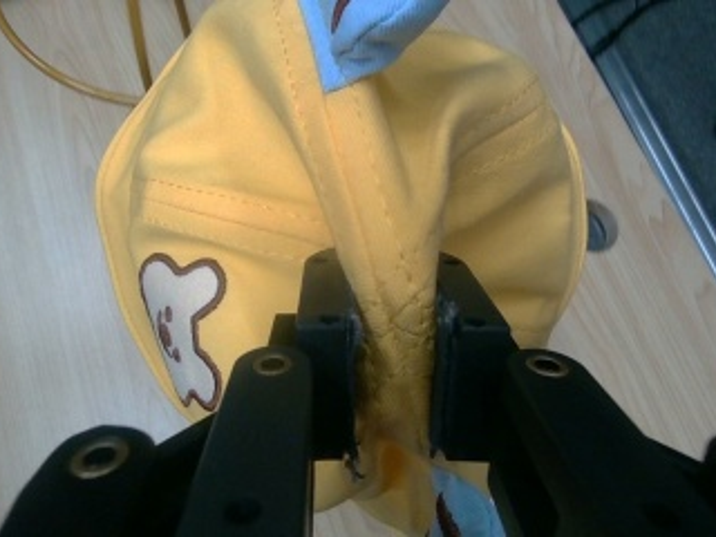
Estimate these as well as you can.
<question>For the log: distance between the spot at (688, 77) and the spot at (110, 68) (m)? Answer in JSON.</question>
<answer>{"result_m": 1.426}</answer>
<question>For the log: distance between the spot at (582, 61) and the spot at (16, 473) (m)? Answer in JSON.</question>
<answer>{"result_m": 0.593}</answer>
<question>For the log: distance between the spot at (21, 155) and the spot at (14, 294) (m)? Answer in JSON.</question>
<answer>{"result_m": 0.115}</answer>
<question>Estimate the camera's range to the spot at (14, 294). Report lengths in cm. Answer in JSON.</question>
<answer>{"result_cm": 34.9}</answer>
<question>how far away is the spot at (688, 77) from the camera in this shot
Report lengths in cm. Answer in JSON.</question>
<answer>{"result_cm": 129.7}</answer>
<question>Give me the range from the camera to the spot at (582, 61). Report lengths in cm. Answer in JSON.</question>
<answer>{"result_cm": 48.6}</answer>
